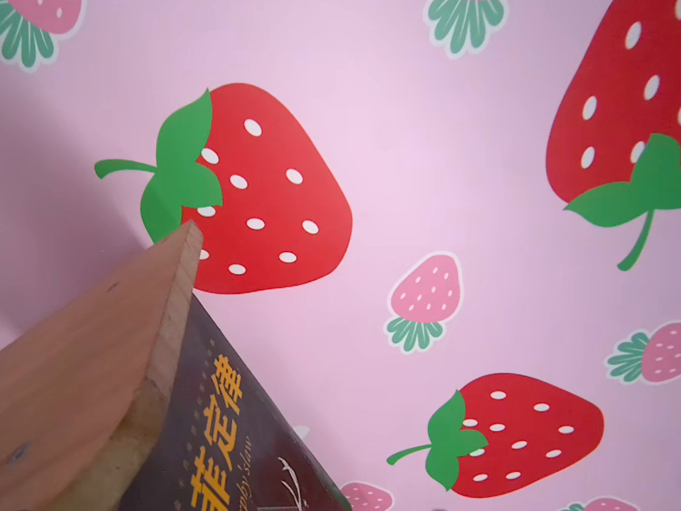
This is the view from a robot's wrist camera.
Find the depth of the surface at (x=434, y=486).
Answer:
50.4 centimeters.
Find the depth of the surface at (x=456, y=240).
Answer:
40.3 centimeters.
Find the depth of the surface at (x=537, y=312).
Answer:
44.4 centimeters.
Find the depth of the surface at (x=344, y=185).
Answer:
36.3 centimeters.
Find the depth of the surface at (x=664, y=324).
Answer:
47.4 centimeters.
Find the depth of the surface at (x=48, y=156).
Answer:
29.8 centimeters.
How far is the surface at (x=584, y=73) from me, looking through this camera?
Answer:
37.7 centimeters.
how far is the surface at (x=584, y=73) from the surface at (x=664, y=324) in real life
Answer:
24.4 centimeters.
